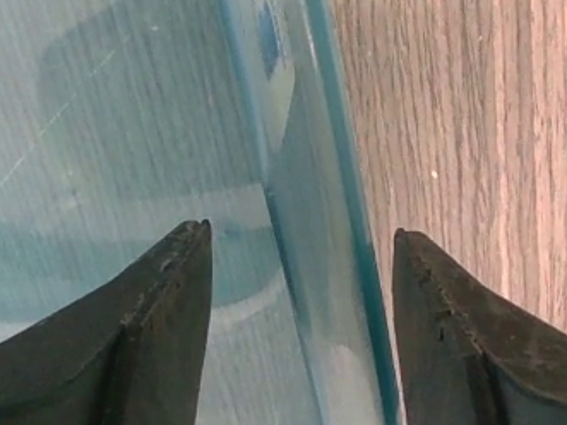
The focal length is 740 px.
the point at [29, 43] depth from viewpoint ... 20.6 centimeters
estimated 3D distance, the point at [29, 43] to the point at [242, 98] ... 6.2 centimeters
sensor-to-point at [235, 311] distance ... 23.9 centimeters
the point at [490, 331] z-depth ... 9.0 centimeters
the point at [242, 98] depth estimate ... 19.9 centimeters
